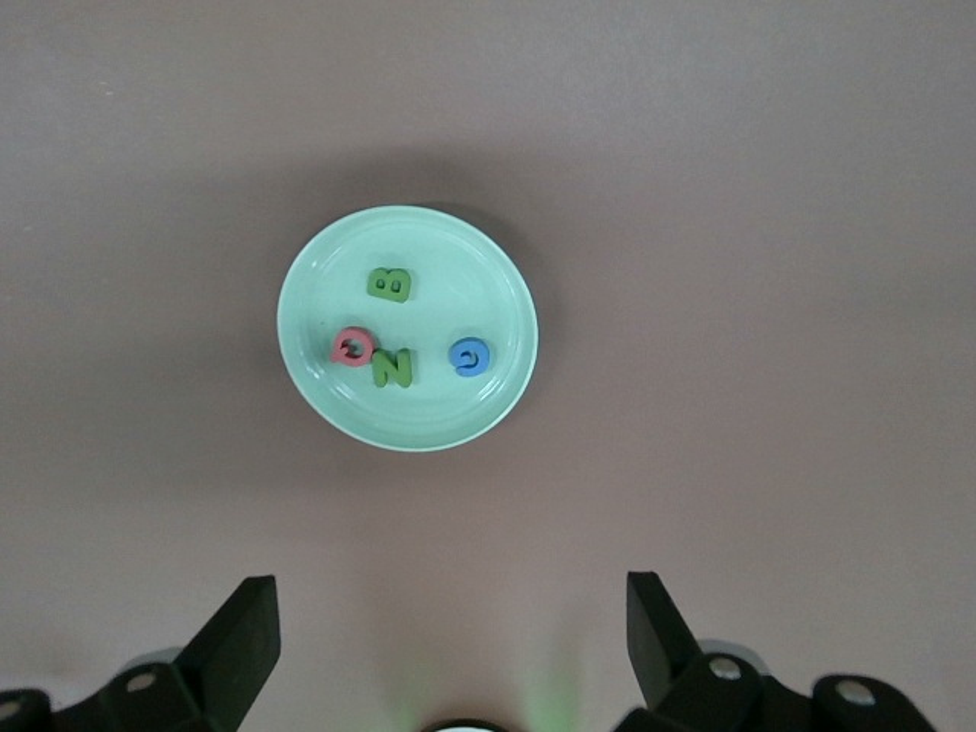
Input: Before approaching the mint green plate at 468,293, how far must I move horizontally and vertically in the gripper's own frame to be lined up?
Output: left 0.003 metres, up 0.083 metres
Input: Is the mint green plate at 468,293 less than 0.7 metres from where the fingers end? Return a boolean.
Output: true
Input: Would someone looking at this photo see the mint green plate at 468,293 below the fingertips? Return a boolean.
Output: false
